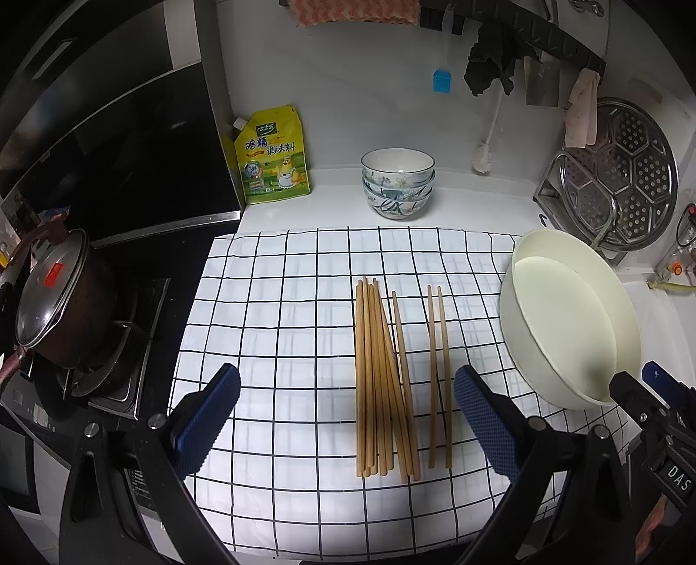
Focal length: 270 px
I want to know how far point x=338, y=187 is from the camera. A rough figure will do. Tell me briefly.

The distance between the lens and point x=338, y=187 is 50 cm.

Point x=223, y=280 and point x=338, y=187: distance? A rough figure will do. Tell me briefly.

A string stretched from point x=223, y=280 to point x=338, y=187 would measure 29 cm.

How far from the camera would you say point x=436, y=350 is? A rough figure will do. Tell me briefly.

Seen from the camera, point x=436, y=350 lies at a depth of 31 cm.

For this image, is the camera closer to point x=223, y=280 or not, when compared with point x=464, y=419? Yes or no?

no

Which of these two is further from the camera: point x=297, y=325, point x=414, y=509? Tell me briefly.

Between point x=297, y=325 and point x=414, y=509, the greater distance from the camera belongs to point x=297, y=325.

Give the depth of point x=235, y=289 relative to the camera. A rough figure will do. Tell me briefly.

The camera sees point x=235, y=289 at a depth of 35 cm.

